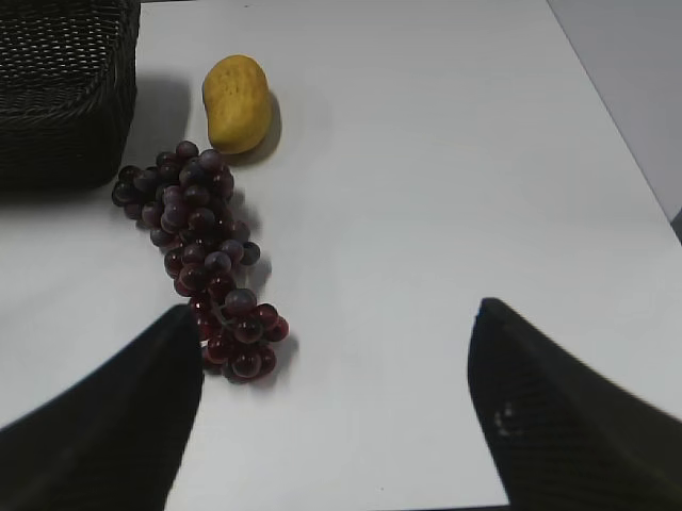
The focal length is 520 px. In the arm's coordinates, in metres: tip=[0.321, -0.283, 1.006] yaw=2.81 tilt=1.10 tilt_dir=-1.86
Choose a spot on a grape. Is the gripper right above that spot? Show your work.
Grape: pixel (201, 250)
Spot straight below the gripper: below the image
Gap right in the image: about -0.105 m
Gap up in the image: about 0.163 m
Image right, in the arm's axes = (cos(yaw), sin(yaw)) = (cos(2.81), sin(2.81)) = (-0.946, 0.326)
Image up, in the arm's axes = (-sin(yaw), cos(yaw)) = (-0.326, -0.946)
Move = gap right * image right + gap up * image up = -0.105 * (-0.946, 0.326) + 0.163 * (-0.326, -0.946) = (0.046, -0.188) m
Target = tip + move = (0.321, -0.283) + (0.046, -0.188) = (0.367, -0.471) m
Length of the move = sqrt(0.046^2 + (-0.188)^2) = 0.194 m
Lined up (within 0.02 m)? 0.194 >= 0.02, so no
